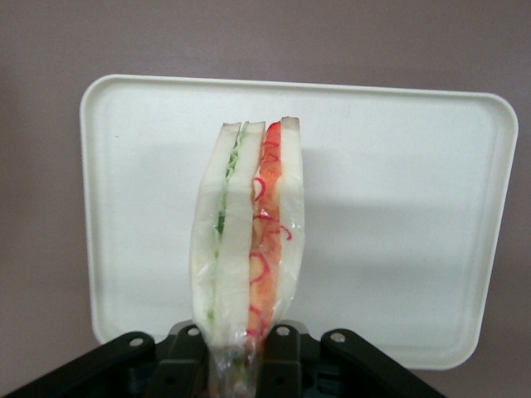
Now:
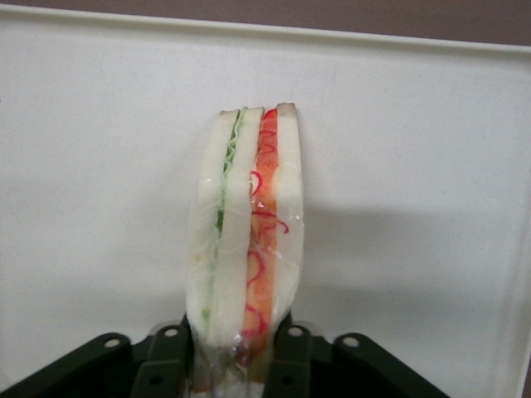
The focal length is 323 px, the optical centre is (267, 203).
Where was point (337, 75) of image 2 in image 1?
[350, 112]
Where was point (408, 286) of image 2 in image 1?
[401, 256]
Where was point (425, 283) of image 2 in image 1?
[413, 253]
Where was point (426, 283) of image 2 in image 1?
[414, 254]
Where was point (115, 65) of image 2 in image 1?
[197, 110]
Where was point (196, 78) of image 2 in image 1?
[253, 117]
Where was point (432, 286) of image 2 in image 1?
[418, 256]
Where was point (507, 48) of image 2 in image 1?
[465, 92]
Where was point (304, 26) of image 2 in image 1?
[326, 80]
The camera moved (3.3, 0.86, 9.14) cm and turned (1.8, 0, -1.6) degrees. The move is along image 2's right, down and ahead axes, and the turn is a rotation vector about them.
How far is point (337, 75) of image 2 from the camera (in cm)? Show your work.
Match in image 1: (350, 112)
Lens distortion: small
Corrected for the turn = (350, 112) rotated by (-1.8, 0, 1.6) degrees = (352, 125)
Shift in y = 125 - 75 = 50 px
Pixels from centre = 125 - 203 = -78 px
Depth = (focal length × move down - pixels from centre × move ahead) / shift = (323 × 0.86 - (-78) × 9.14) / 50 = (277.78 - (-712.92)) / 50 = 990.7 / 50 = 19.8 cm
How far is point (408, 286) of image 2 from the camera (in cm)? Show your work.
Match in image 1: (401, 256)
Lens distortion: small
Corrected for the turn = (401, 256) rotated by (-1.8, 0, 1.6) degrees = (400, 270)
Shift in y = 270 - 286 = -16 px
Pixels from centre = 270 - 203 = 67 px
Depth = (focal length × move down - pixels from centre × move ahead) / shift = (323 × 0.86 - 67 × 9.14) / (-16) = (277.78 - 612.38) / (-16) = -334.6 / (-16) = 20.9 cm
